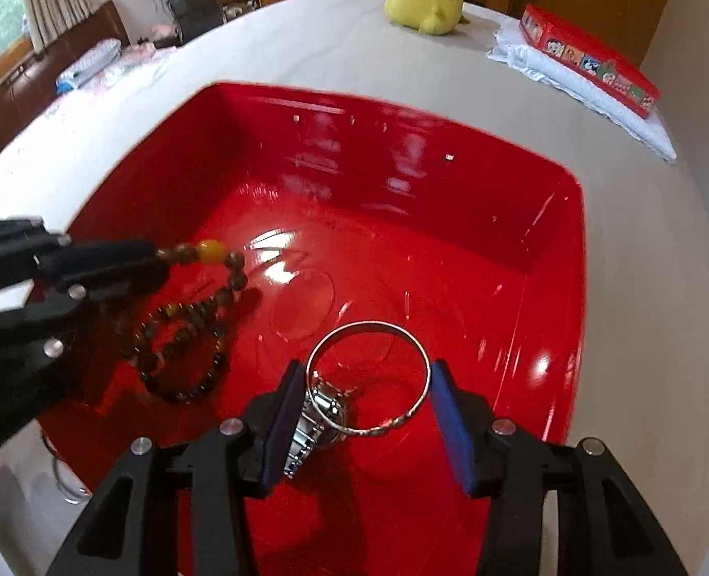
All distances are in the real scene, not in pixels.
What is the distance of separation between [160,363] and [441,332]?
0.160 meters

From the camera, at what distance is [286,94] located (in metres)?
0.168

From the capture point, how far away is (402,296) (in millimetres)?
172

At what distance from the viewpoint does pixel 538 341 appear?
12.5 centimetres

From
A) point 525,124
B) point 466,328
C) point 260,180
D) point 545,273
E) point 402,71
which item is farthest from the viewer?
point 402,71

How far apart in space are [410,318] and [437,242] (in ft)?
0.175

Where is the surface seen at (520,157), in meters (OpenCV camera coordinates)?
(0.085, -0.068, 0.137)

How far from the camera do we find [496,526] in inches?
1.71

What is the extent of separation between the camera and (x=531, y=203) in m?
0.154

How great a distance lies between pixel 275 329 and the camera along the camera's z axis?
0.164 meters

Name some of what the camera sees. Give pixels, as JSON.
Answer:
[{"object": "curtained window", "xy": [8, 11]}, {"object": "headboard", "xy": [54, 57]}]

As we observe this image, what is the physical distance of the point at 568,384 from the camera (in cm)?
8.5

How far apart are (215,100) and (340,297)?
0.550ft

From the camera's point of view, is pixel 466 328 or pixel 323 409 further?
pixel 466 328

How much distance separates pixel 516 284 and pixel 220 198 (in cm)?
20.7

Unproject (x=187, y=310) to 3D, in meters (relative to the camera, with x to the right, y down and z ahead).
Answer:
(-0.096, 0.013, 0.163)

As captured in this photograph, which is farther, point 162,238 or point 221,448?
point 162,238

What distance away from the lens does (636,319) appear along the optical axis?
6.33 inches
